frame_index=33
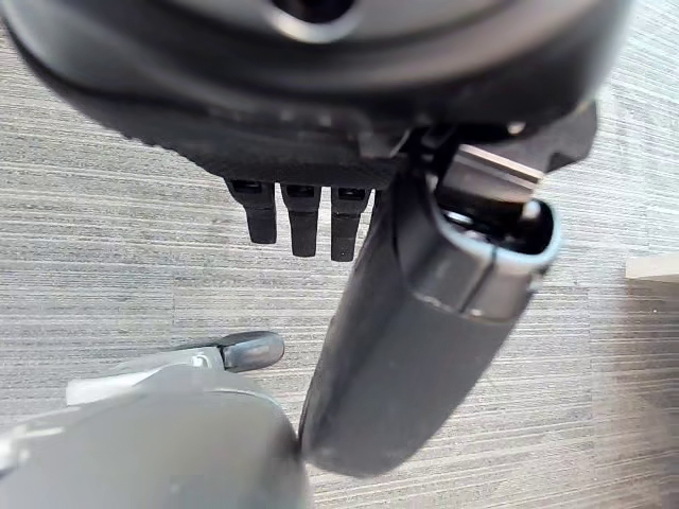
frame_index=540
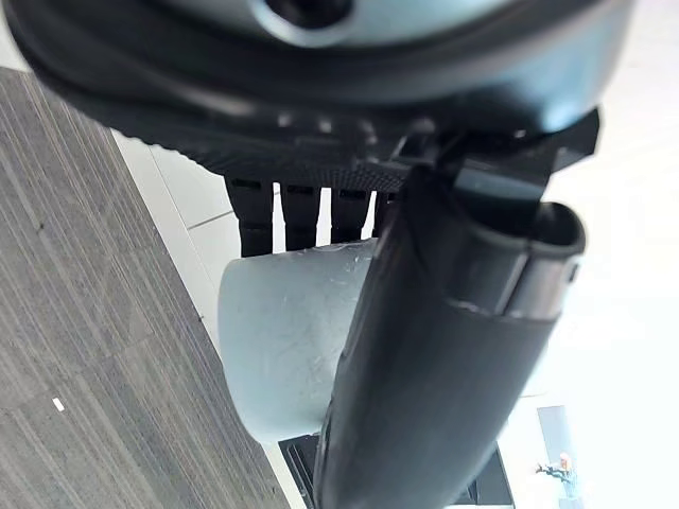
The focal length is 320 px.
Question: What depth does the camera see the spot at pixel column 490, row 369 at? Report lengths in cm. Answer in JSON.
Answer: {"value_cm": 5.1}

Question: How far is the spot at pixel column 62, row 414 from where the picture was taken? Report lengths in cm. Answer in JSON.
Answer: {"value_cm": 59.4}

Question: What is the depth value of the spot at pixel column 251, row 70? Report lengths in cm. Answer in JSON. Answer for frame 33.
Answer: {"value_cm": 4.4}

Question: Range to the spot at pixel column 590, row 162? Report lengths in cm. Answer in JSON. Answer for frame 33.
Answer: {"value_cm": 88.9}

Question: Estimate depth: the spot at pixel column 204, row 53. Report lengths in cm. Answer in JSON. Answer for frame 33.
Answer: {"value_cm": 4.2}

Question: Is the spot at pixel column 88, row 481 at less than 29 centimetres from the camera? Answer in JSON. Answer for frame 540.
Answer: {"value": false}

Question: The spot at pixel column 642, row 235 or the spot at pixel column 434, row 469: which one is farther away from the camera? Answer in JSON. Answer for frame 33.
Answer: {"value": "spot at pixel column 642, row 235"}

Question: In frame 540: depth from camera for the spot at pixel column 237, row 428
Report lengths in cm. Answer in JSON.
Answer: {"value_cm": 95.6}

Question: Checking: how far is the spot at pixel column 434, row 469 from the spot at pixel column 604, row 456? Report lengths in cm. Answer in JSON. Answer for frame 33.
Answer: {"value_cm": 46.3}

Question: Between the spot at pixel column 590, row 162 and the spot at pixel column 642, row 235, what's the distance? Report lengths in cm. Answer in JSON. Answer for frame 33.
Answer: {"value_cm": 25.8}

